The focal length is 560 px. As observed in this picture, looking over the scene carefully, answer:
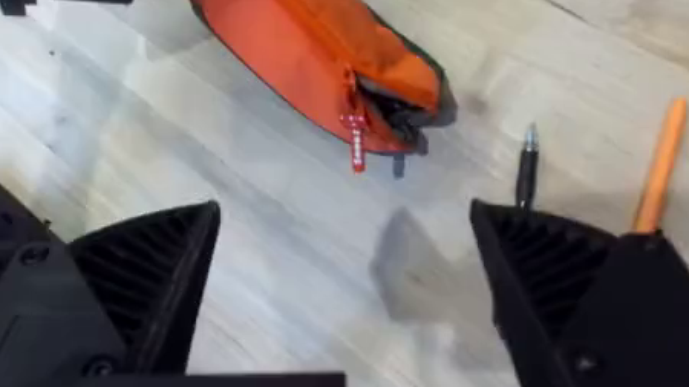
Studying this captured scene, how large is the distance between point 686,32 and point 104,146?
1.489ft

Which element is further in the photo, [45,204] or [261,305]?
[45,204]

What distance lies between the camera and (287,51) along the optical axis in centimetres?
35.7

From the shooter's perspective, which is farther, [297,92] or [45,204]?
[45,204]

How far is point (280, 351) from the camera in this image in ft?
1.430

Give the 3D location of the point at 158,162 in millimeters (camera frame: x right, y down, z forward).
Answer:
(-158, -26, 473)

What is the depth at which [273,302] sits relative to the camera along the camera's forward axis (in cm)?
43.9

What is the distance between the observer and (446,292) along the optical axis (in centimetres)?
39.6

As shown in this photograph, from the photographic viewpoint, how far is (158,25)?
47.5 centimetres

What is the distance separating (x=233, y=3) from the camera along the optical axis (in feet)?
1.241

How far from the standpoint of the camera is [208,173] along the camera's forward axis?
45.8 cm

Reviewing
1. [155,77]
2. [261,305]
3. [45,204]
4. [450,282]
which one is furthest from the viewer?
[45,204]

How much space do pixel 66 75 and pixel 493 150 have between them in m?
0.386

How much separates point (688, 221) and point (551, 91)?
0.378 feet

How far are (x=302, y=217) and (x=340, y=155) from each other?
5.7 centimetres

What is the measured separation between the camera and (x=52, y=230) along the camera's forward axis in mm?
511

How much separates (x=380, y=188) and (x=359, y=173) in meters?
0.020

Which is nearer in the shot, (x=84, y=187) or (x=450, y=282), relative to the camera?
(x=450, y=282)

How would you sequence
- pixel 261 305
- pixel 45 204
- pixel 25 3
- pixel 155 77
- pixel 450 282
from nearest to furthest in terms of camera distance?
1. pixel 25 3
2. pixel 450 282
3. pixel 261 305
4. pixel 155 77
5. pixel 45 204

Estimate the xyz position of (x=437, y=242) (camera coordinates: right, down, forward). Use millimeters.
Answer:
(65, 34, 398)

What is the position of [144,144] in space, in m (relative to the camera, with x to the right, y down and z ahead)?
(-0.172, -0.042, 0.478)

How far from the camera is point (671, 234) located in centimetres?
35.1

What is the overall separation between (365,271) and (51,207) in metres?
0.302
